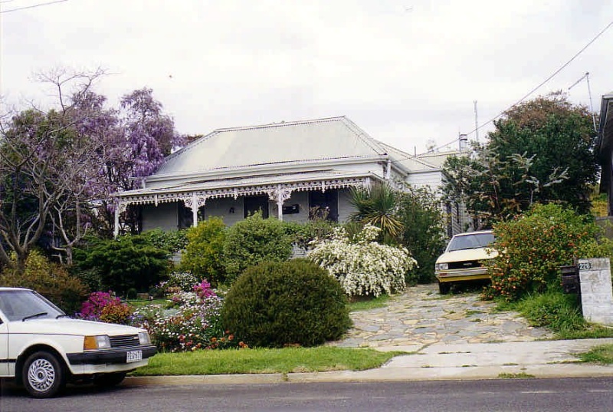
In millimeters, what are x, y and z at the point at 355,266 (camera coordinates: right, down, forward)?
(1294, 1585, 17562)

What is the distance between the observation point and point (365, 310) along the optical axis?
52.1ft

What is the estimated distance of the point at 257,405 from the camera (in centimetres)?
761

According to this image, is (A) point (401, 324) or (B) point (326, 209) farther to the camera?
(B) point (326, 209)

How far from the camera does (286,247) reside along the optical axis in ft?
65.5

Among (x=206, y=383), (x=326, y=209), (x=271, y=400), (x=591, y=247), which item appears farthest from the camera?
(x=326, y=209)

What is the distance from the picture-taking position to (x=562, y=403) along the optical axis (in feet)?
22.6

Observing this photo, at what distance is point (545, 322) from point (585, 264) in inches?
50.0

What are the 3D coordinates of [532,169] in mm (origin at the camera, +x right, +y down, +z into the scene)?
(7559, -1206, 22469)

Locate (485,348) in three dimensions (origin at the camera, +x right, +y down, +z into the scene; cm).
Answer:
(287, 228, 1075)

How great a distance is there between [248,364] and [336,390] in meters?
2.11

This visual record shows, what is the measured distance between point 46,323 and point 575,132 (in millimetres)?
19299

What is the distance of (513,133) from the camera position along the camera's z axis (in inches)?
914

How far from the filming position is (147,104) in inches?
1224

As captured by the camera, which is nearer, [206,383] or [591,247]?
[206,383]

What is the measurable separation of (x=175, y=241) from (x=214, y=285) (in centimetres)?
355

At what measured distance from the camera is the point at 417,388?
8289mm

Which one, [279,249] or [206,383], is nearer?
[206,383]

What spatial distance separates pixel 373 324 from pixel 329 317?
6.34 ft

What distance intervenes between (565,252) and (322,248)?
664 centimetres

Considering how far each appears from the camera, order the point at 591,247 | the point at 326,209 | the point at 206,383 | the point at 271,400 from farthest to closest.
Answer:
1. the point at 326,209
2. the point at 591,247
3. the point at 206,383
4. the point at 271,400

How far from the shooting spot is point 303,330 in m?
11.9

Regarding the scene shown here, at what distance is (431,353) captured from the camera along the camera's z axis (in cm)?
1077
